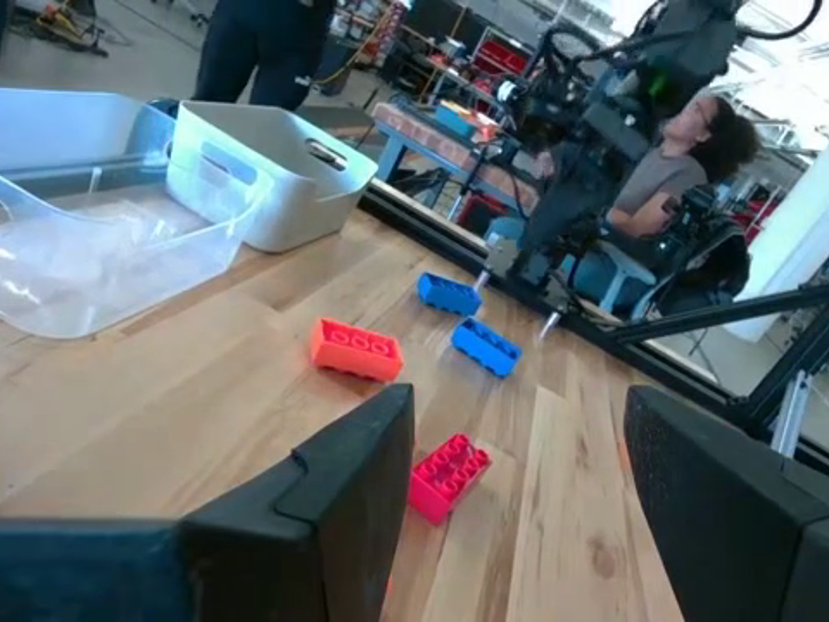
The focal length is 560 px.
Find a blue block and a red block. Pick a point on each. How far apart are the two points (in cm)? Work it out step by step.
Blue block: pixel (477, 339), depth ≈ 53.3 cm
Red block: pixel (446, 476), depth ≈ 34.1 cm
Offset across the image ≈ 7.8 cm
Depth offset = 53.3 - 34.1 = 19.2 cm
Straight-line distance = sqrt(offset across the image^2 + depth offset^2) = sqrt(7.8^2 + 19.2^2) = 20.7 cm
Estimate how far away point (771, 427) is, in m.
0.736
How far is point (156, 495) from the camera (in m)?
0.254
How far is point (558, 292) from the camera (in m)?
0.759
